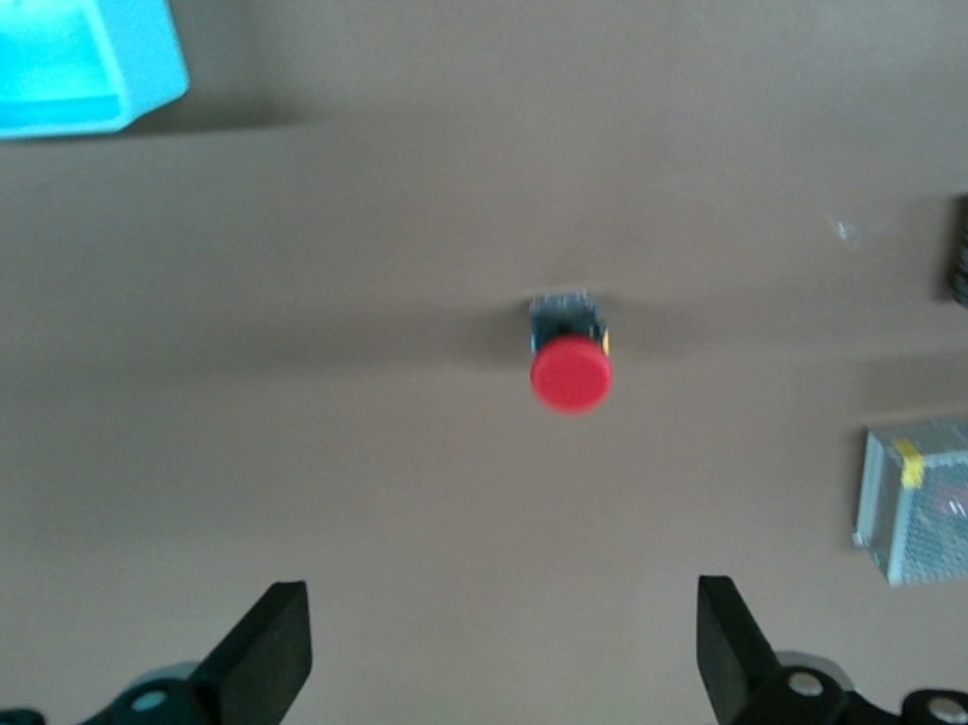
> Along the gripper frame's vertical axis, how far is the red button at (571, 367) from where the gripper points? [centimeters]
4 up
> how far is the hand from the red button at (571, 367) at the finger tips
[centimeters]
15
